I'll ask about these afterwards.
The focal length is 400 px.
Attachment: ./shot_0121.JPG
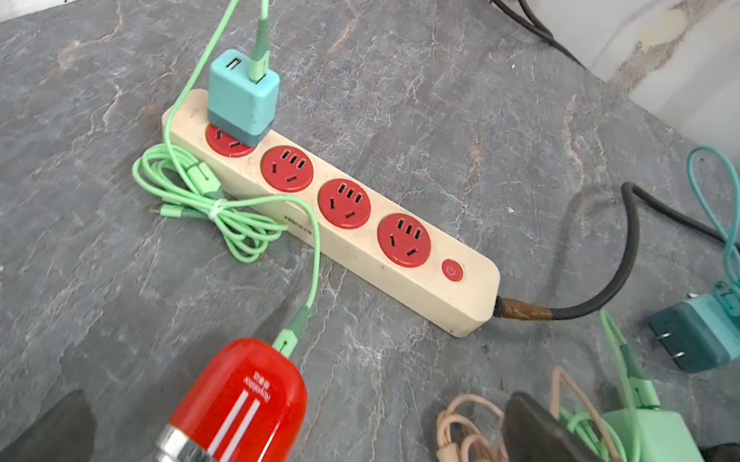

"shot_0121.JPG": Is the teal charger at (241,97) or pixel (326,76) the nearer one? the teal charger at (241,97)
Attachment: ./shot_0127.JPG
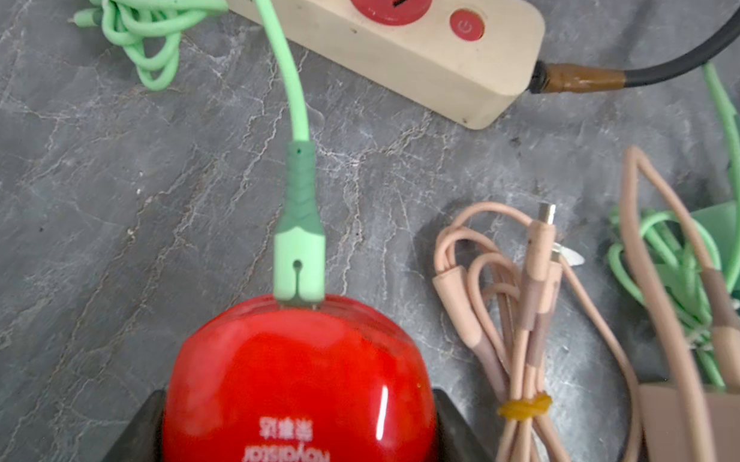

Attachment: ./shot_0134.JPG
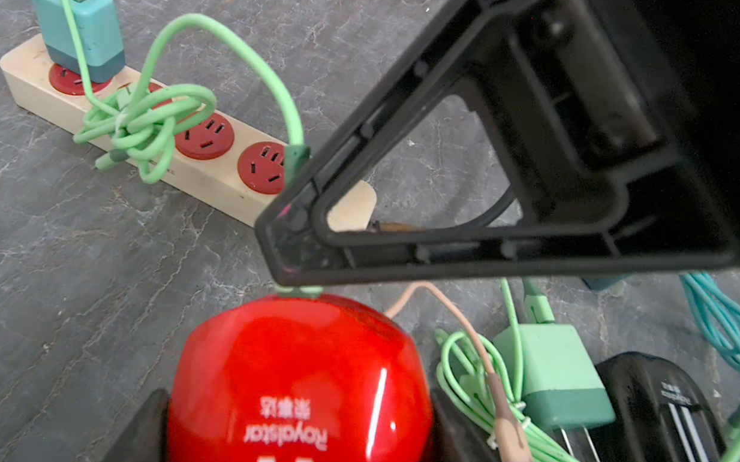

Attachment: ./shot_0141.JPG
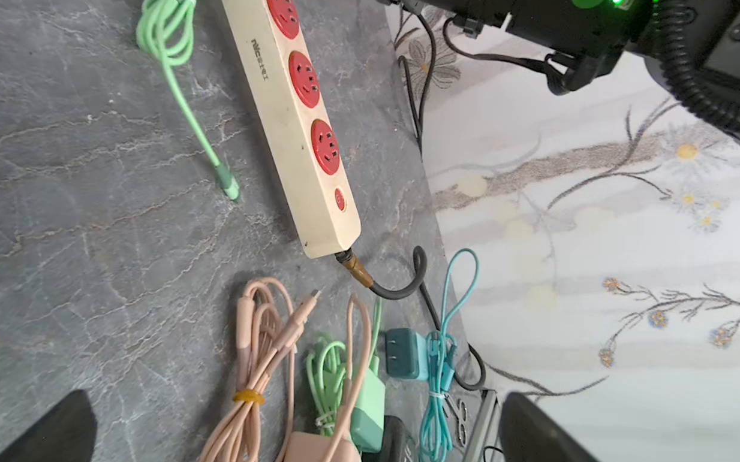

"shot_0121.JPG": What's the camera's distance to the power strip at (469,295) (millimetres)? 268 mm
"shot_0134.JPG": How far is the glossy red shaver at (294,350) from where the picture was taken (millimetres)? 73 mm
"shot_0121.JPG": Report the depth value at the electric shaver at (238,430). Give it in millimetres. 182 mm
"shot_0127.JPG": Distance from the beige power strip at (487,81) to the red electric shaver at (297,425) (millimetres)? 137 mm
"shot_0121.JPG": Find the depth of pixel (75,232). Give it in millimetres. 220 mm
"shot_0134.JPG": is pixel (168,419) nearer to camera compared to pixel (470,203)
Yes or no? yes
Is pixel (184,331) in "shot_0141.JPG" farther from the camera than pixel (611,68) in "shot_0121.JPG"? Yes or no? no
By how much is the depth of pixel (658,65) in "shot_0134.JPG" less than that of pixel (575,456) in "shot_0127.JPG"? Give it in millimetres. 102 mm
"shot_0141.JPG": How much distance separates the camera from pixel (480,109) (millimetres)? 678 mm
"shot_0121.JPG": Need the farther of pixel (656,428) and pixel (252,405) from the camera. pixel (656,428)
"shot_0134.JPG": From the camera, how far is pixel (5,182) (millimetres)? 196 mm
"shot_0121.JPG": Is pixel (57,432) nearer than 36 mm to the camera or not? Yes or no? no
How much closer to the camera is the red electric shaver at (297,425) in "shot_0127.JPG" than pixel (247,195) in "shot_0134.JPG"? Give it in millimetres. 148 mm
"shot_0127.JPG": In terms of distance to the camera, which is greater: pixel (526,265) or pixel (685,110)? pixel (685,110)
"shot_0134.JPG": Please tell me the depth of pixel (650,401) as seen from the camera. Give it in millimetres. 230 mm
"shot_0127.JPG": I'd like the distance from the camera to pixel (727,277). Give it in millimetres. 177 mm
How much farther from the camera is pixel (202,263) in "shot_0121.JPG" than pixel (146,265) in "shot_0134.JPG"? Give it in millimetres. 38 mm
